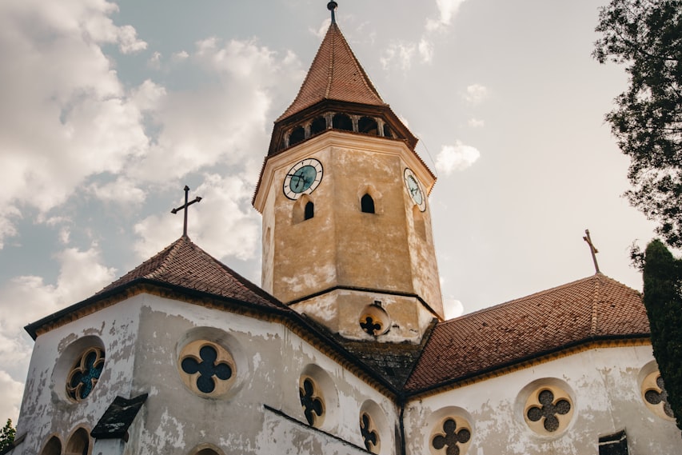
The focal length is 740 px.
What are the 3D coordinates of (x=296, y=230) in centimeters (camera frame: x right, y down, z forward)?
(-135, 10, 2226)

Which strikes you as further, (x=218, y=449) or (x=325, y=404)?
(x=325, y=404)

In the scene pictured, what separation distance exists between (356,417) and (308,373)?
1684 mm

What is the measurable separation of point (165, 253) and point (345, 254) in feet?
21.0

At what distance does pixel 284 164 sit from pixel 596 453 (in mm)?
13281

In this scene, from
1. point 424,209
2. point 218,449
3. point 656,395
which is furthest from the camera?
point 424,209

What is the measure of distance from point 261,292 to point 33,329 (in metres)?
4.68

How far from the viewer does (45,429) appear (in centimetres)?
1284

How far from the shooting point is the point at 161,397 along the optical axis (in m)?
12.3

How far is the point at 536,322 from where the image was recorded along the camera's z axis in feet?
60.5

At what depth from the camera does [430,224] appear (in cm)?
2449

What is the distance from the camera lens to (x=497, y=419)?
16485mm

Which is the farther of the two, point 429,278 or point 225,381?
point 429,278

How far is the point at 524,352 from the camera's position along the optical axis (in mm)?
17042

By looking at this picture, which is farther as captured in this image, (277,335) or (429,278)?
(429,278)

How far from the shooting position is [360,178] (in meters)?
22.8

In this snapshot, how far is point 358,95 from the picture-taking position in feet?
82.7

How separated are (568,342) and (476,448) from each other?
311cm

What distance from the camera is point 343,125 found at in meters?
24.2

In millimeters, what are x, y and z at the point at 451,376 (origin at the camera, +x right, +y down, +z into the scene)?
(2649, 3572, 17760)

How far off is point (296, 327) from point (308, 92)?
13.1 meters

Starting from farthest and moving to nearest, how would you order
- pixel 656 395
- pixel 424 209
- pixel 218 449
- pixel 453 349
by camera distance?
pixel 424 209 > pixel 453 349 > pixel 656 395 > pixel 218 449

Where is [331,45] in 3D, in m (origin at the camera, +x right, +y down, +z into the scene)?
(-0.38, -7.11, 29.02)
